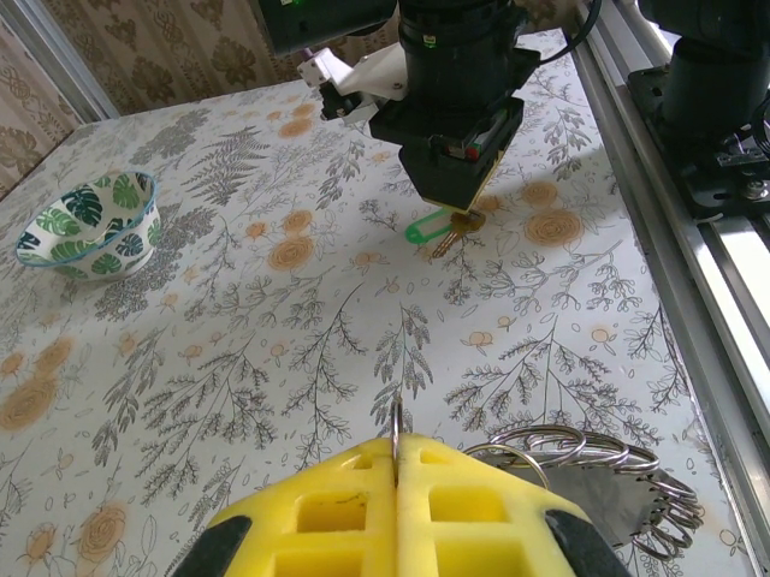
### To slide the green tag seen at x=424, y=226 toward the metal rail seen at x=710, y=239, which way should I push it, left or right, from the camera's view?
right

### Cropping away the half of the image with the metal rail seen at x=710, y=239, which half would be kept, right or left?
left

